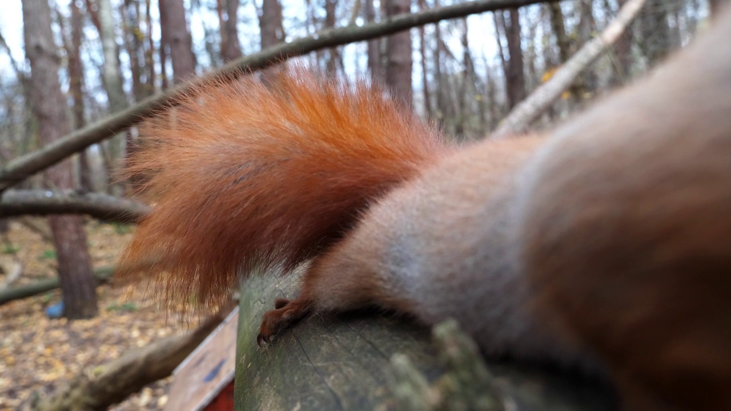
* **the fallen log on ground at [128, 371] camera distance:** 1993 millimetres
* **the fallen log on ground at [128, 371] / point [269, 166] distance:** 1280 millimetres
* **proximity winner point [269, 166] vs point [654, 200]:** point [654, 200]
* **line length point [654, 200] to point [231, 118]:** 613 millimetres
